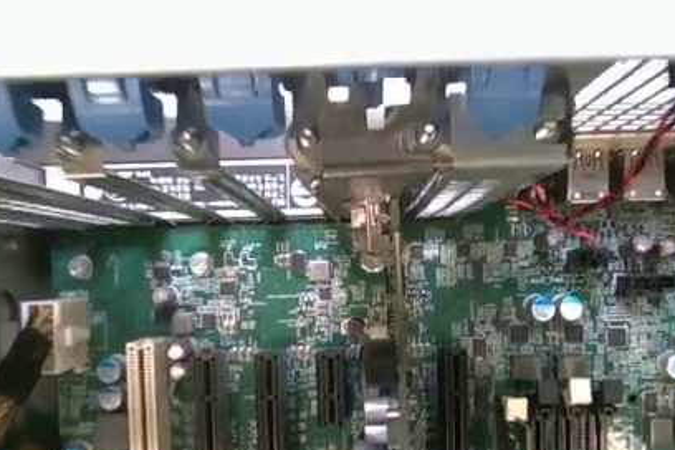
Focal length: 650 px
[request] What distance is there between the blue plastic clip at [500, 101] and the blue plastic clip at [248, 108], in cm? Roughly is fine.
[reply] ~4 cm.
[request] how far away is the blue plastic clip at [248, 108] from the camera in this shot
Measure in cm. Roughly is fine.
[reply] ~10 cm.
